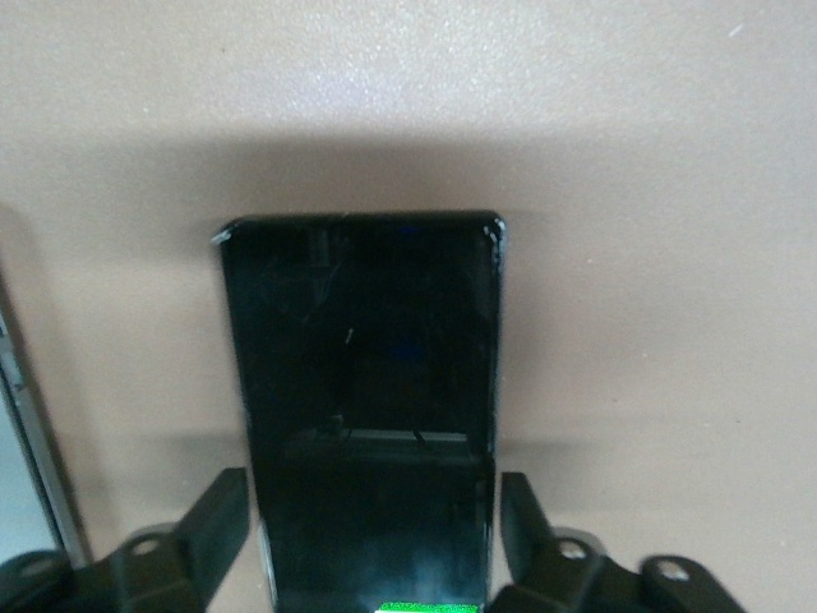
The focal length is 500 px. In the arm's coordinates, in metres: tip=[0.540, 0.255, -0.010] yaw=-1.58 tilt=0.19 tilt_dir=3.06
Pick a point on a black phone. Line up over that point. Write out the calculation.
Black phone: at (361, 383)
Where the gripper would land: (379, 488)
Error right in the image ≈ 0.000 m
Error up in the image ≈ 0.052 m
Image right, in the arm's axes = (cos(yaw), sin(yaw)) = (cos(-1.58), sin(-1.58)) = (-0.009, -1.000)
Image up, in the arm's axes = (-sin(yaw), cos(yaw)) = (1.000, -0.009)
Move = error right · image right + error up · image up = 0.000 · (-0.009, -1.000) + 0.052 · (1.000, -0.009) = (0.052, 0.000) m
Target = tip + move = (0.540, 0.255) + (0.052, 0.000) = (0.592, 0.255) m
Length of the move = √(0.052² + 0.000²) = 0.052 m
Lined up before moving (within 0.02 m)? 0.052 ≥ 0.02, so no
